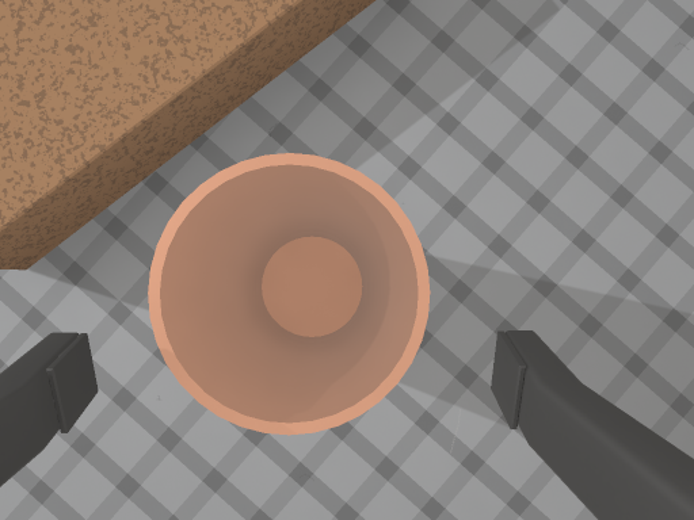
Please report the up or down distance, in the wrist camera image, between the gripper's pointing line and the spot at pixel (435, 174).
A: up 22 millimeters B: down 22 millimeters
A
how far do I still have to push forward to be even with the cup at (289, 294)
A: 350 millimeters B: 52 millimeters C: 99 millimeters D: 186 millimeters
C
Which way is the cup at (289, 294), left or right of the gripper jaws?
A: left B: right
A
